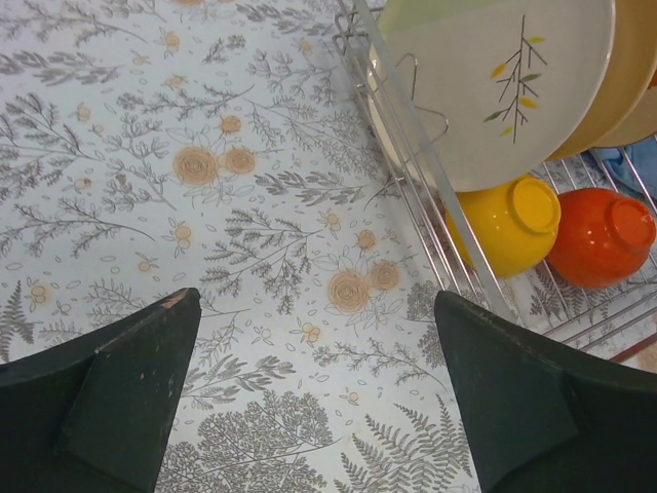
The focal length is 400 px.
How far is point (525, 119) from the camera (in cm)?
31.0
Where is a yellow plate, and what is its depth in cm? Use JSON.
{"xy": [632, 62], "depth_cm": 30.8}
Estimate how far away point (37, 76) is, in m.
0.353
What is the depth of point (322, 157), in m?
0.408
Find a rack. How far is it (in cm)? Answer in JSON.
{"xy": [608, 323], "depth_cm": 44.9}
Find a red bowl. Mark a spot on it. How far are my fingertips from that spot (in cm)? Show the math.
Where the fingertips would meet: at (316, 299), depth ≈ 14.9 cm
Red bowl: at (606, 236), depth ≈ 37.7 cm
Forward = object depth - fingertip depth = 37.7 - 14.9 = 22.8 cm
Right of the fingertips ≈ 27.2 cm
Down from the fingertips ≈ -3.1 cm
Total distance = sqrt(forward^2 + right^2 + down^2) = sqrt(22.8^2 + 27.2^2 + (-3.1)^2) = 35.6 cm
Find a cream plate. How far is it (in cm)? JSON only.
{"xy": [511, 69], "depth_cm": 31.2}
